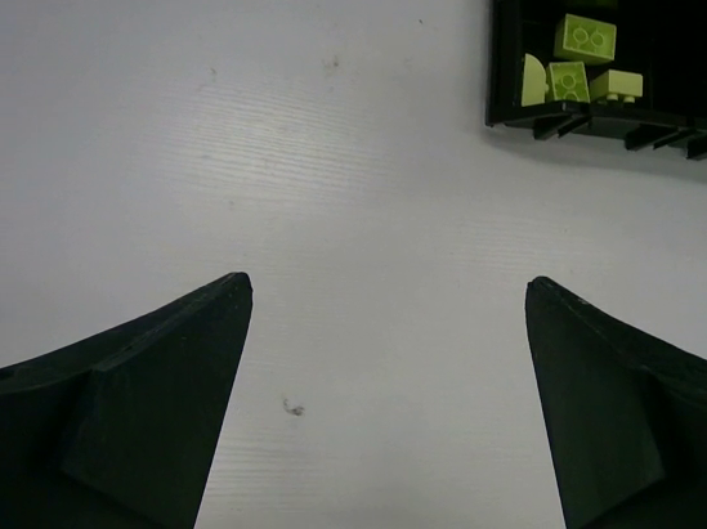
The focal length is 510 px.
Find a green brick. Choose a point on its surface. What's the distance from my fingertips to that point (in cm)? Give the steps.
Where the fingertips would meet: pixel (384, 285), depth ≈ 14.9 cm
Green brick: pixel (586, 40), depth ≈ 42.8 cm
Ahead = object depth - fingertip depth = 42.8 - 14.9 = 27.9 cm
Right of the fingertips ≈ 16.2 cm
Down from the fingertips ≈ -17.8 cm
Straight-line distance = sqrt(ahead^2 + right^2 + down^2) = sqrt(27.9^2 + 16.2^2 + (-17.8)^2) = 36.8 cm
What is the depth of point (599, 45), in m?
0.43
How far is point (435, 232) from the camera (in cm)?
41.2
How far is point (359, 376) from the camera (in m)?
0.39
